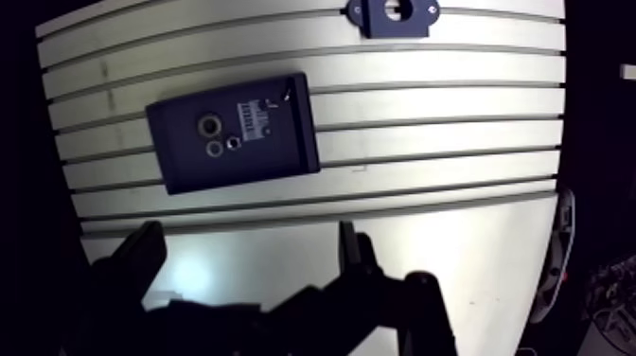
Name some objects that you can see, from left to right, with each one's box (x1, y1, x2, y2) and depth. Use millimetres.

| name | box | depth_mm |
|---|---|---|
| dark blue box | [146, 73, 320, 194] | 461 |
| metal nut | [198, 114, 222, 138] | 456 |
| metal nut | [206, 141, 223, 158] | 468 |
| metal nut | [226, 136, 242, 151] | 462 |

